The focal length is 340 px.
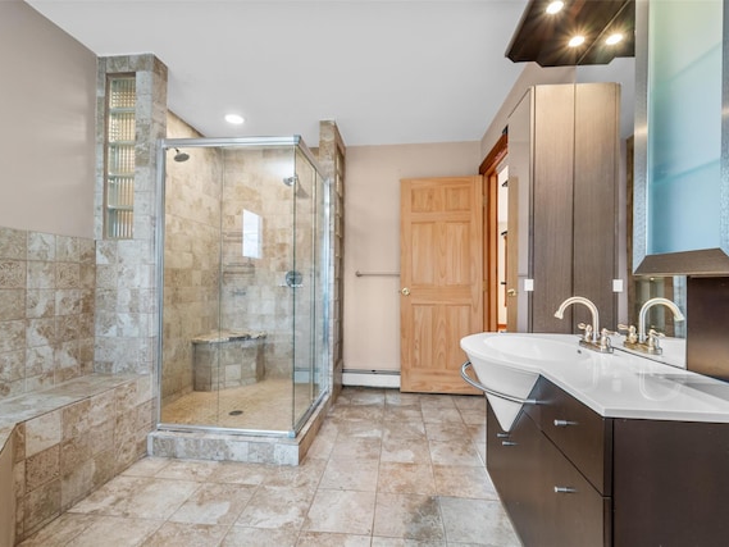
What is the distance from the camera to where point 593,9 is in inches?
55.4

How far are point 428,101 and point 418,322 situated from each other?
1.85m

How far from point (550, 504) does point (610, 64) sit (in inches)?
63.2

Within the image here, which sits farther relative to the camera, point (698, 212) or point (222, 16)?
point (222, 16)

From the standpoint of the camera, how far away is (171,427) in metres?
2.11

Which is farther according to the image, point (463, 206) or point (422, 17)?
point (463, 206)

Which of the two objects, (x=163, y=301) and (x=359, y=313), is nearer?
(x=163, y=301)

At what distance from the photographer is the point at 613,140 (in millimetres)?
1361

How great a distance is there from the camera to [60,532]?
4.64 ft

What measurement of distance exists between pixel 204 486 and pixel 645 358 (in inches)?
80.7

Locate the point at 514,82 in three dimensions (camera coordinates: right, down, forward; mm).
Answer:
(1005, -1282, 2323)

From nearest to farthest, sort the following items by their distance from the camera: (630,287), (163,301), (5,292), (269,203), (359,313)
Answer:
(630,287) < (5,292) < (163,301) < (269,203) < (359,313)

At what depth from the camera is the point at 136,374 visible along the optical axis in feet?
6.61

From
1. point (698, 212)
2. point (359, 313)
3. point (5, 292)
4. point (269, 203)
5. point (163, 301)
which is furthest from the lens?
point (359, 313)

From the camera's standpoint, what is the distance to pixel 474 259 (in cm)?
313

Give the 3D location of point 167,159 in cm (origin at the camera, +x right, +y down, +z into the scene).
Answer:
(-125, -72, 215)

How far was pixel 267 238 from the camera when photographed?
276 cm

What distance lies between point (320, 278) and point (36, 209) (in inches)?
70.5

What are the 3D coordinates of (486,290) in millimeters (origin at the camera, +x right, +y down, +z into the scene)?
(1114, 152, 3170)

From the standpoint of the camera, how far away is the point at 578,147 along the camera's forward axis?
63.3 inches

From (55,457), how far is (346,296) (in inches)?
93.1

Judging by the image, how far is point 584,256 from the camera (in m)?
1.59

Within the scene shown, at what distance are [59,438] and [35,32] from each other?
198cm
